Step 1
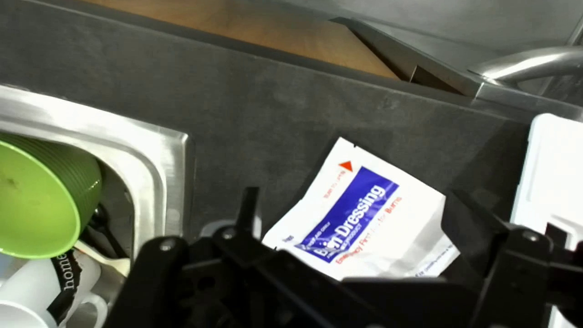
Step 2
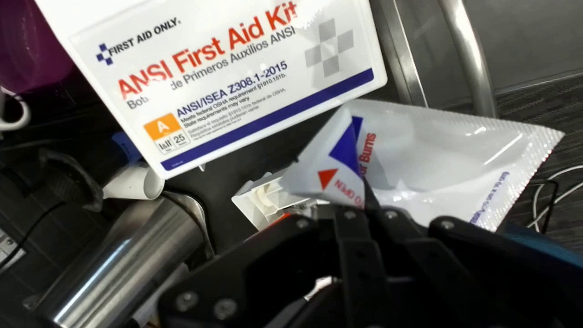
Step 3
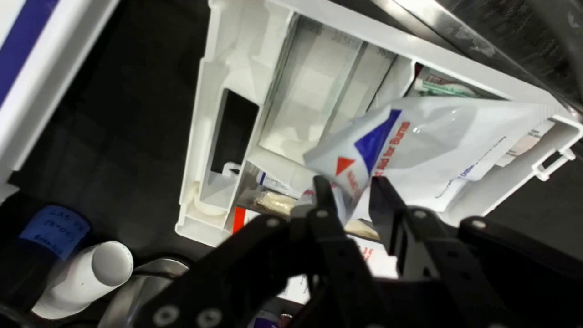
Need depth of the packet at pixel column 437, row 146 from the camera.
about 15.8 cm
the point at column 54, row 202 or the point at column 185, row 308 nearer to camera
the point at column 185, row 308
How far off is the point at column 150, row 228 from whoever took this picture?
about 39.5 cm
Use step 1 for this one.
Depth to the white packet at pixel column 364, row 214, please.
about 24.9 cm
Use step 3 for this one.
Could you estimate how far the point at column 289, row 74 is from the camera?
about 20.7 cm
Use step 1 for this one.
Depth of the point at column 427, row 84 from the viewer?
about 34.2 cm
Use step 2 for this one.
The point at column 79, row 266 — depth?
about 47.3 cm
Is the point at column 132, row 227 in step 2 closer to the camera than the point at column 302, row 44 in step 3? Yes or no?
no
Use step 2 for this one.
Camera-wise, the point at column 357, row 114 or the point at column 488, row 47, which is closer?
the point at column 357, row 114
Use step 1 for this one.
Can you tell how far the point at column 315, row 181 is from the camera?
about 23.9 cm
